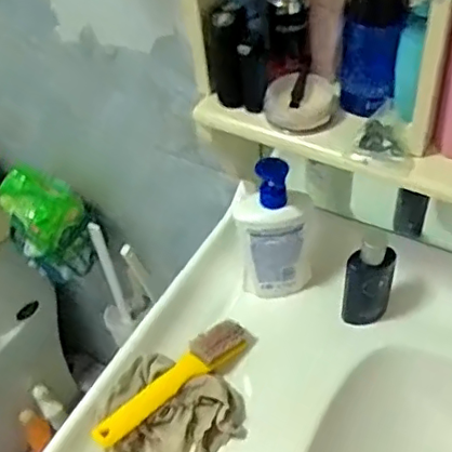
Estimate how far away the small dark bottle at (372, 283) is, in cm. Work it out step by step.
Edges: (376, 231), (360, 325)
Real span ≈ 11.2 cm
Span in the image = √((376 - 360)² + (325 - 231)²) = 95 px
Focal length ≈ 630 px
Depth = focal length × real span / span in the image = 630 × 11.2 / 95 = 74.3 cm
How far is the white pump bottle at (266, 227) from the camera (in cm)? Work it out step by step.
Edges: (261, 158), (284, 297)
Real span ≈ 16.7 cm
Span in the image = √((284 - 261)² + (297 - 158)²) = 141 px
Depth = focal length × real span / span in the image = 630 × 16.7 / 141 = 74.6 cm
